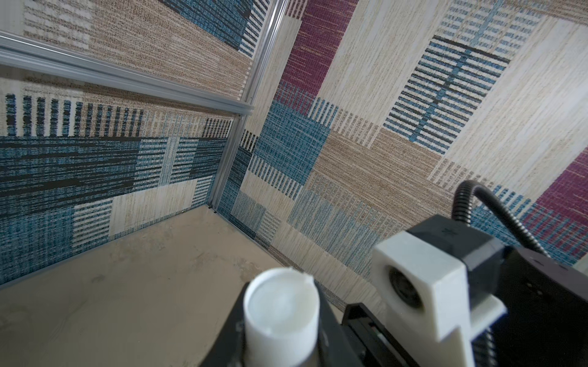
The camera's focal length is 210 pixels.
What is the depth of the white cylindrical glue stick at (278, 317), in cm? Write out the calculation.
True size: about 2.2 cm
Edge pixels: (244, 317), (318, 317)
Apparent size = 318 - 244 = 74 px
Depth = focal length * true size / apparent size = 210 * 2.2 / 74 = 6.2 cm
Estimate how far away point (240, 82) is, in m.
0.650
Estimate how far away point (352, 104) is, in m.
0.576
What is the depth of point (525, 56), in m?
0.426
